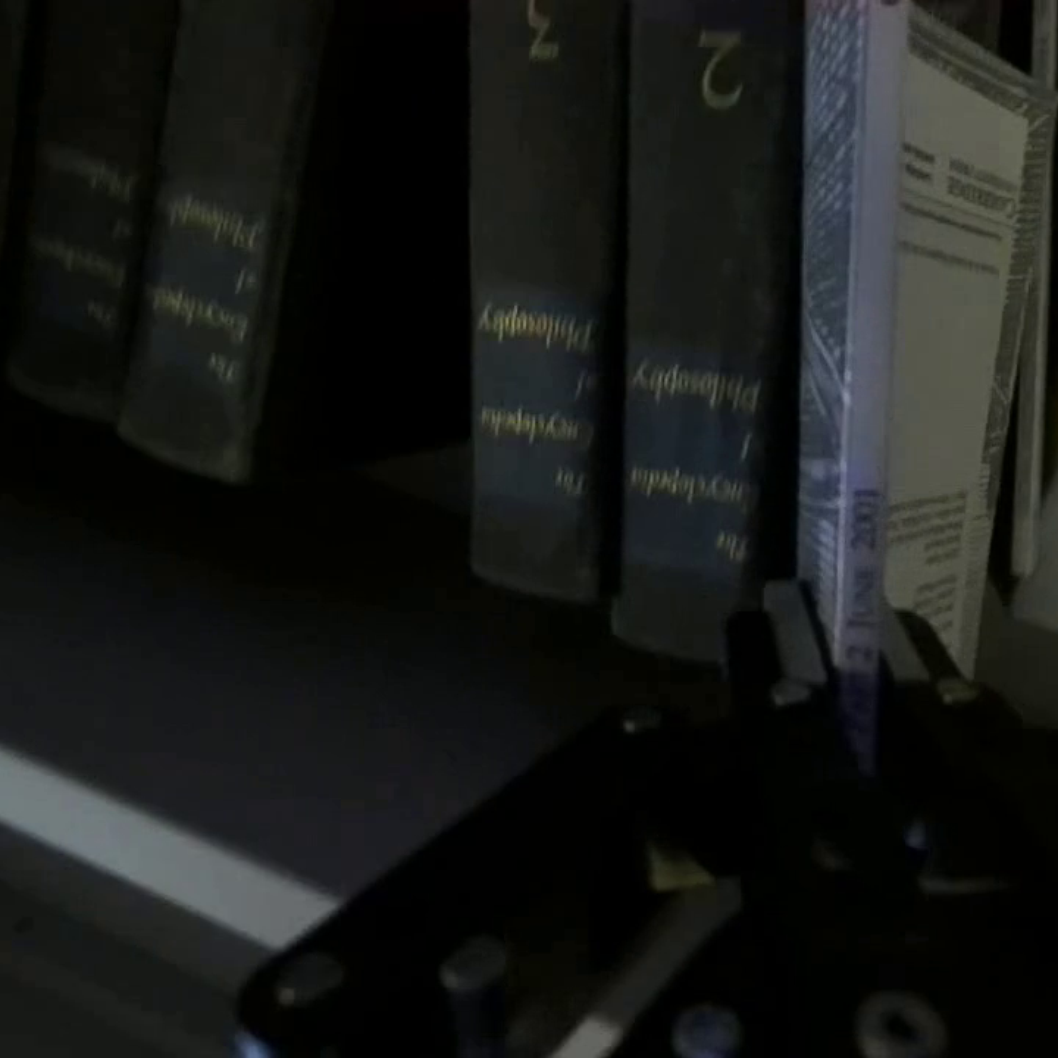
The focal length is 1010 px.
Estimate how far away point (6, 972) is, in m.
0.744
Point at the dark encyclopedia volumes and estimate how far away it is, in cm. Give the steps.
Position in the image: (545, 296)
Opposite edges: (470, 302), (612, 302)
Size in pixels = 612 − 470 = 142 px
True size ≈ 4.1 cm
Depth = focal length × true size / size in pixels = 1010 × 4.1 / 142 = 29.2 cm
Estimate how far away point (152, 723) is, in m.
0.306
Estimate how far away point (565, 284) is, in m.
0.273
